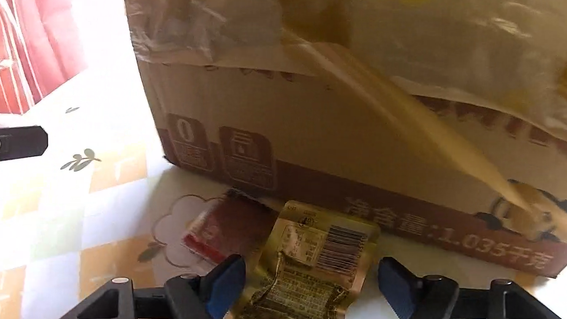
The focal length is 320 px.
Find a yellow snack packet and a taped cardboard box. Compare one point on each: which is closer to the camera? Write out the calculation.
Yellow snack packet: at (316, 258), depth ≈ 15.1 cm
Taped cardboard box: at (503, 25), depth ≈ 8.1 cm
Compare the depths: 8.1 < 15.1
Answer: taped cardboard box
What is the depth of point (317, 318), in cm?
13.4
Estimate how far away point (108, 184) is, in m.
0.208
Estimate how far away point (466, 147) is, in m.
0.120
